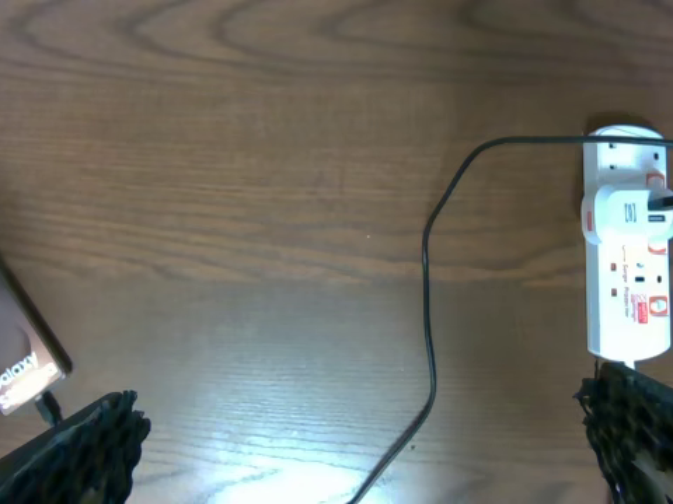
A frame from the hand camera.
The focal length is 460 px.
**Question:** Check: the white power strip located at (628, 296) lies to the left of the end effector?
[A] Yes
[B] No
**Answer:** B

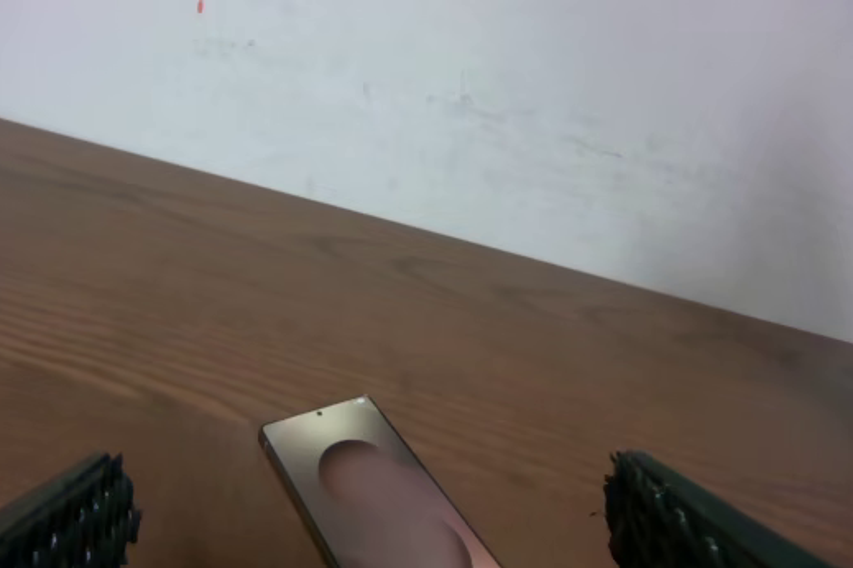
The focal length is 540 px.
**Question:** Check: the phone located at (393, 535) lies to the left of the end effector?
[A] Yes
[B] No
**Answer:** B

